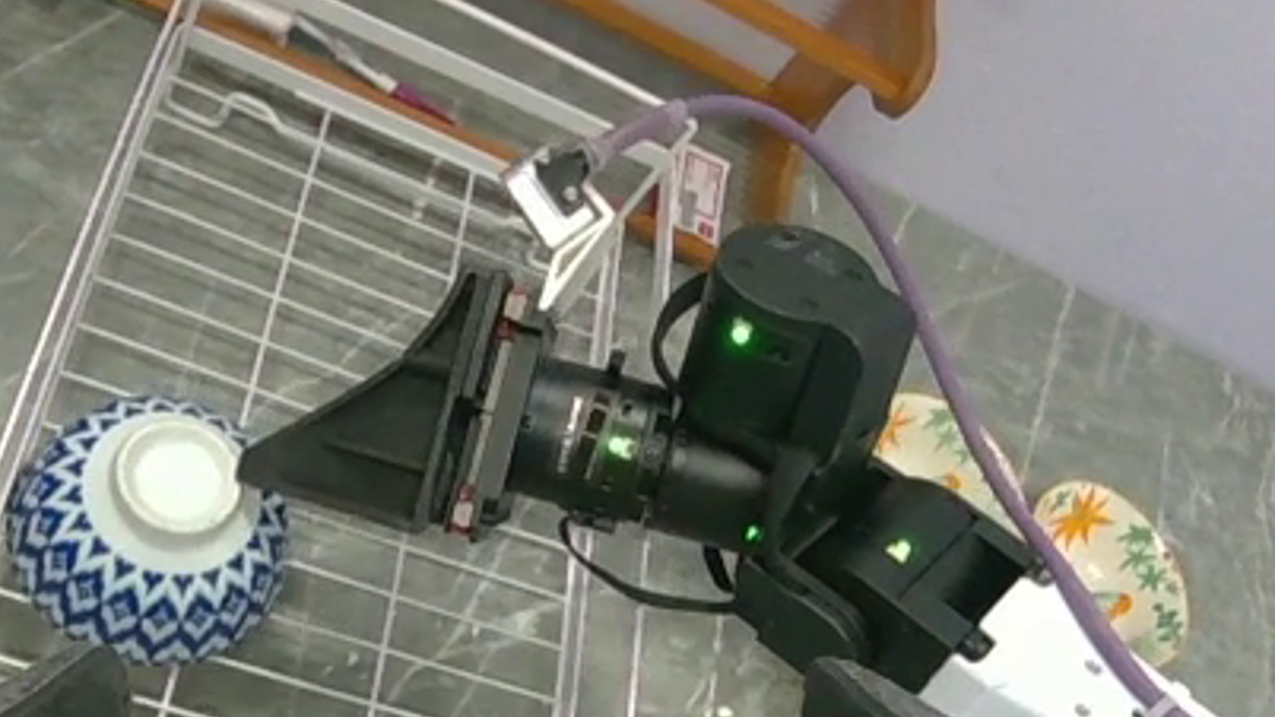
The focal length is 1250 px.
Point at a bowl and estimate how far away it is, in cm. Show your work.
Location: (144, 547)
Edges: (57, 437), (250, 629)
Span in the image = √((250 - 57)² + (629 - 437)²) = 272 px
Real span ≈ 10.9 cm
Depth = focal length × real span / span in the image = 1250 × 10.9 / 272 = 50.1 cm
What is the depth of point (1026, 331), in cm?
90.4
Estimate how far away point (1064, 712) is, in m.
0.408
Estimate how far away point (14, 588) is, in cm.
53.8
